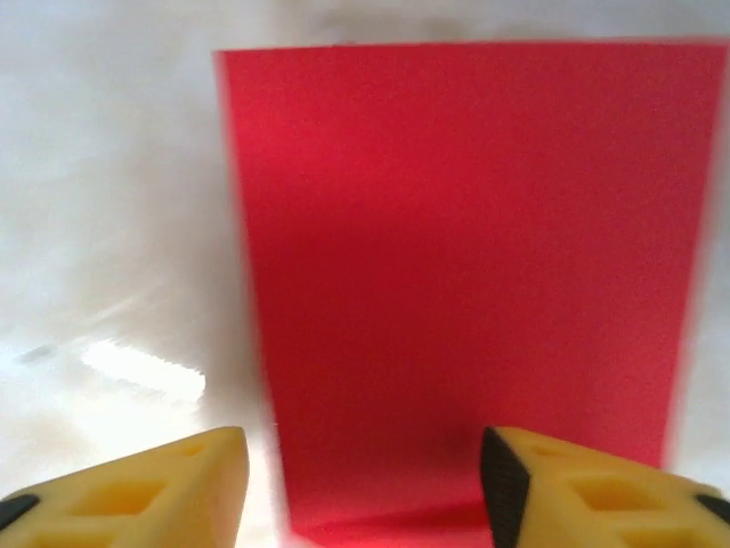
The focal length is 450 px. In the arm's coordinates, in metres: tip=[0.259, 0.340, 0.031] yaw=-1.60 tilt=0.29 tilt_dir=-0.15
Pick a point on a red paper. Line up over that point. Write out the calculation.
Red paper: at (472, 214)
Spot straight below the gripper: (364, 403)
Offset right in the picture ≈ 0.026 m
Offset up in the picture ≈ 0.048 m
Picture right, in the arm's axes = (cos(yaw), sin(yaw)) = (cos(-1.60), sin(-1.60)) = (-0.029, -1.000)
Picture up, in the arm's axes = (-sin(yaw), cos(yaw)) = (1.000, -0.029)
Move = offset right * picture right + offset up * picture up = 0.026 * (-0.029, -1.000) + 0.048 * (1.000, -0.029) = (0.047, -0.027) m
New position = tip + move = (0.259, 0.340) + (0.047, -0.027) = (0.306, 0.313) m
Length of the move = sqrt(0.047^2 + (-0.027)^2) = 0.054 m
Lined up before the move (within 0.02 m)? 0.054 >= 0.02, so no
